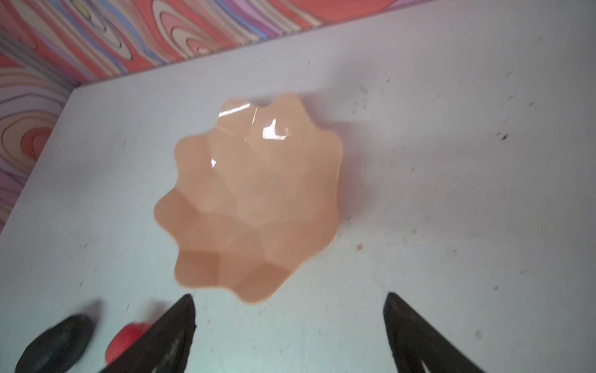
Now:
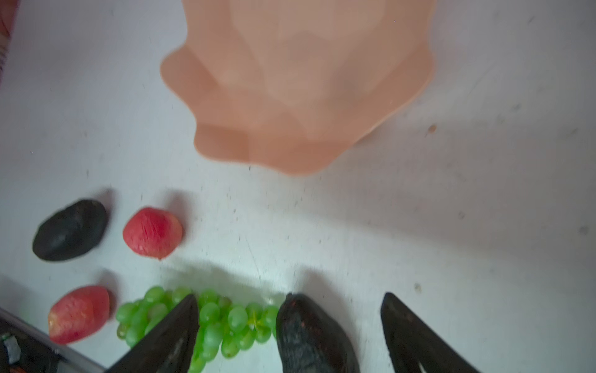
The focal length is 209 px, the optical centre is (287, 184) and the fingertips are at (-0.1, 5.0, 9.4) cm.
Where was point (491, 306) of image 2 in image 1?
out of view
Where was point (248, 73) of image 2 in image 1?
[224, 201]
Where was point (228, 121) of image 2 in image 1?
[204, 244]
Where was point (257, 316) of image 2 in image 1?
out of view
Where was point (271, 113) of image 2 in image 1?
[240, 234]
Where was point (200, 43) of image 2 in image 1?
[186, 184]
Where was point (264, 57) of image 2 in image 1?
[236, 188]
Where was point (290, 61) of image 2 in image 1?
[255, 191]
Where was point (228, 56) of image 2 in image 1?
[208, 190]
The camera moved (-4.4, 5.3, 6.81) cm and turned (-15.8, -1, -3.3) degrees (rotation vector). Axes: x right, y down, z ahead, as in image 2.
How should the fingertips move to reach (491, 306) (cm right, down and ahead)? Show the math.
In image 1: out of view, so can't triangulate
Depth ≈ 16.8 cm
Right of the camera ≈ 16.5 cm
Down from the camera ≈ 9.2 cm
From the fingertips = (right, down, depth) - fingertips = (16.5, 9.2, 16.8) - (-0.1, 5.0, 9.4) = (16.6, 4.2, 7.4) cm
Between the fingers? no
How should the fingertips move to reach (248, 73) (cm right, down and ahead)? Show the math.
In image 1: (224, 201)
Lens distortion: small, but non-square pixels can throw off triangulation
Depth ≈ 24.4 cm
Right of the camera ≈ -4.5 cm
Down from the camera ≈ -12.2 cm
From the fingertips = (right, down, depth) - fingertips = (-4.5, -12.2, 24.4) - (-0.1, 5.0, 9.4) = (-4.4, -17.2, 15.0) cm
Between the fingers? no
